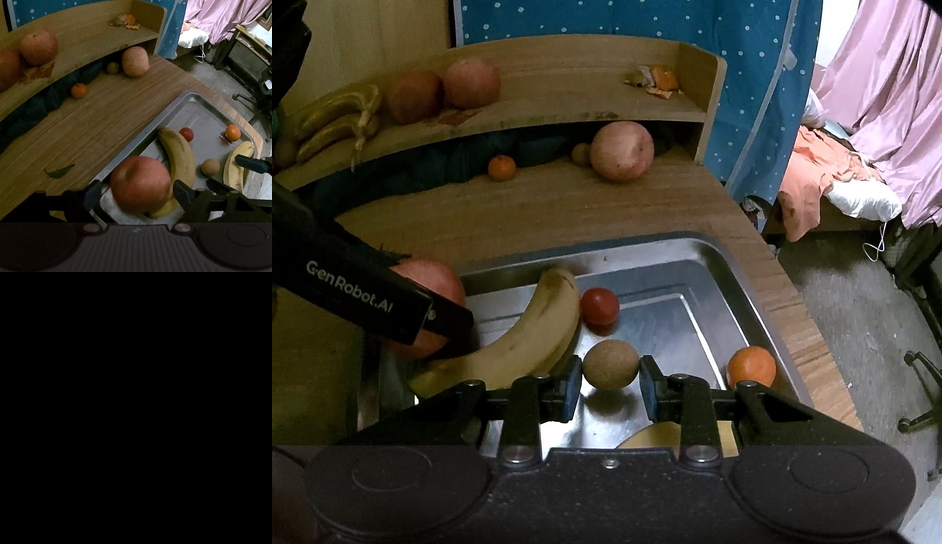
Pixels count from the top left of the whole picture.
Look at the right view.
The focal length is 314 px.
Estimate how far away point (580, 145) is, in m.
0.312
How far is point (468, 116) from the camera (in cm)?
26.8
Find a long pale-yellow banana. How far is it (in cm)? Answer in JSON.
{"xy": [540, 330], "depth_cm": 17.4}
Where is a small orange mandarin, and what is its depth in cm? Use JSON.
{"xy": [501, 167], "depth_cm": 29.3}
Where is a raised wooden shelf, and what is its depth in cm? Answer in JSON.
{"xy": [565, 105], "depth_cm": 28.7}
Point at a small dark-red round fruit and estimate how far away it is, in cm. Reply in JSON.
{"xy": [600, 306], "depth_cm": 19.9}
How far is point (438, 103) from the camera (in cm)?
26.3
